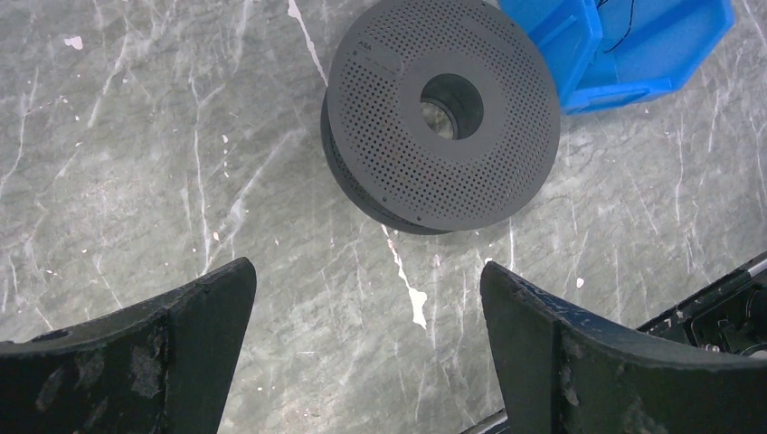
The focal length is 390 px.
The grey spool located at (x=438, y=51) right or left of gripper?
right
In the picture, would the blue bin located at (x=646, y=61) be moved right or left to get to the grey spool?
left
